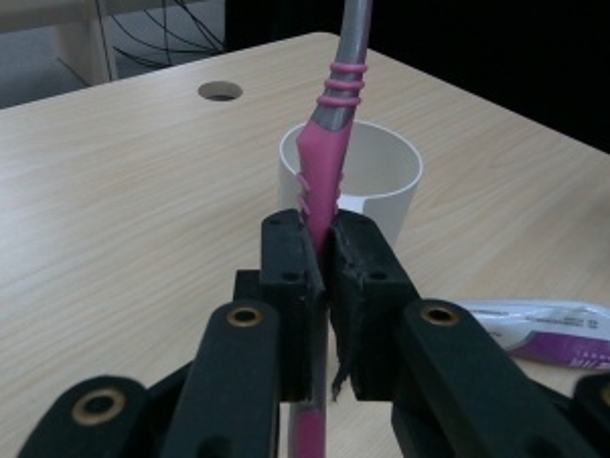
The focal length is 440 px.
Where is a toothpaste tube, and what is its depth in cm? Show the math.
Position in the image: (570, 333)
Edge pixels: (580, 367), (586, 305)
Apparent size = sqrt((586 - 580)^2 + (367 - 305)^2) = 62 px
Actual size: about 3.6 cm
Distance = focal length * actual size / apparent size = 440 * 3.6 / 62 = 25.5 cm
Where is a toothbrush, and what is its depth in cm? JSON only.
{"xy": [325, 134], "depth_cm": 9.3}
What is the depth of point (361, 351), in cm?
7.8
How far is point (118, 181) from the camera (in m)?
0.355
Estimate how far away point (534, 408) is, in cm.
5.1
